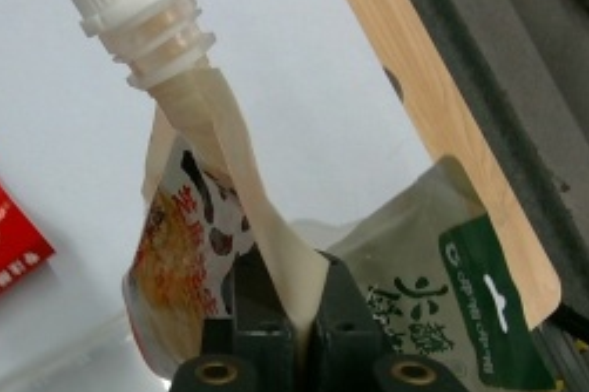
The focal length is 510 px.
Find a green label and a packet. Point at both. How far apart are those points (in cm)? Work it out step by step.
Green label: pixel (510, 362), depth ≈ 21.2 cm
Packet: pixel (423, 254), depth ≈ 25.4 cm
Gap across the image ≈ 5.0 cm
Depth gap = 25.4 − 21.2 = 4.2 cm
Total distance = √(gap across the image² + depth gap²) = √(5.0² + 4.2²) = 6.5 cm
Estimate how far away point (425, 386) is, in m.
0.068
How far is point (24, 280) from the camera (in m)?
0.296
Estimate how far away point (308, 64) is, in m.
0.394
